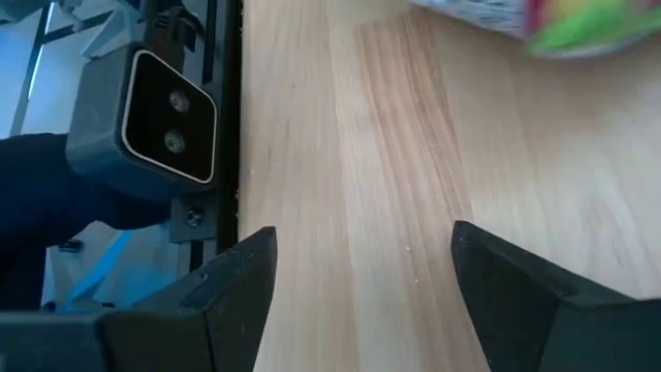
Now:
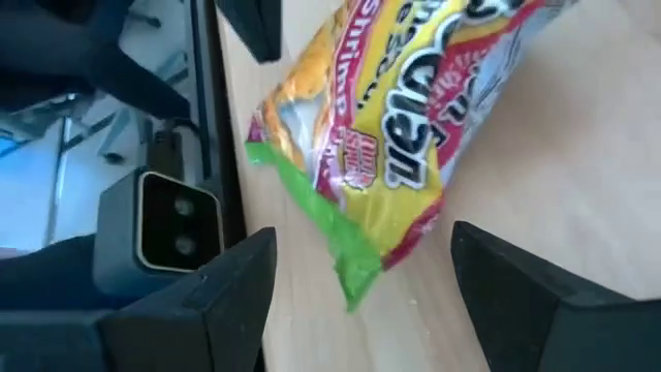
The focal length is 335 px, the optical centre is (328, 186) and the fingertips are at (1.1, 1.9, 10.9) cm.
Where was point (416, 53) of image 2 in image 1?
out of view
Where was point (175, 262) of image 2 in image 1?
[161, 157]
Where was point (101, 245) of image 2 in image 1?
[79, 119]
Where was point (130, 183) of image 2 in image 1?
[123, 58]
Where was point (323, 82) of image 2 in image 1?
out of view
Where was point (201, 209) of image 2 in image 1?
[197, 111]
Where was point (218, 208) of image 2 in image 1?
[215, 115]
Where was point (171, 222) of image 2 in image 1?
[163, 113]
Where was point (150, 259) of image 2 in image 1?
[133, 147]
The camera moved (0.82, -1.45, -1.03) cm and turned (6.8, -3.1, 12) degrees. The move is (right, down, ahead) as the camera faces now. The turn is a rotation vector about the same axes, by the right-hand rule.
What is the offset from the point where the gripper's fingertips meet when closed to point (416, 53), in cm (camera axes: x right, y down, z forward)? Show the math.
Match in image 1: out of view, so can't triangulate
Depth ≈ 9.4 cm
Right of the camera = (x - centre x) × depth / focal length = (416 - 328) × 9.4 / 335 = 2.5 cm
Down from the camera = (y - centre y) × depth / focal length = (53 - 186) × 9.4 / 335 = -3.7 cm
From the fingertips = (right, down, depth) - fingertips = (2.5, -3.7, 9.4) - (1.1, 1.9, 10.9) = (1.4, -5.6, -1.5) cm
Between the fingers? no
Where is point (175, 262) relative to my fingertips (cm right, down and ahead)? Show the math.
Match in image 1: (161, 157)
Lens distortion: small
Without the rotation = (161, 157) rotated by (-6.8, 3.1, -12) degrees = (184, 229)
Shift in y = 229 - 262 = -33 px
Pixels from centre = 229 - 186 = 43 px
Depth = (focal length × move down - pixels from centre × move ahead) / shift = (335 × (-1.45) - 43 × (-1.03)) / (-33) = (-485.75 - (-44.29)) / (-33) = -441.46 / (-33) = 13.4 cm
Right of the camera = (x - centre x) × depth / focal length = (175 - 328) × 13.4 / 335 = -6.1 cm
Down from the camera = (y - centre y) × depth / focal length = (262 - 186) × 13.4 / 335 = 3.0 cm
From the fingertips = (right, down, depth) - fingertips = (-6.1, 3.0, 13.4) - (1.1, 1.9, 10.9) = (-7.2, 1.1, 2.5) cm
Between the fingers? no
